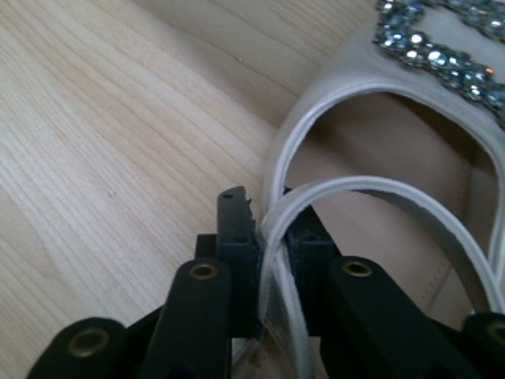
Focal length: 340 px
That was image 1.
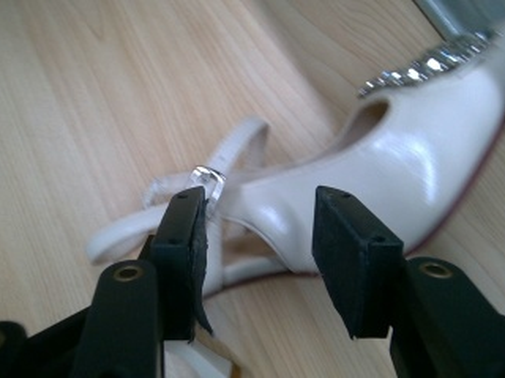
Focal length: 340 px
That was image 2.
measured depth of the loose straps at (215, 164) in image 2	127 mm
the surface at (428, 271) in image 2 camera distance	69 mm
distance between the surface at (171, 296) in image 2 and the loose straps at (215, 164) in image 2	64 mm
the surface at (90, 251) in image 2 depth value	186 mm
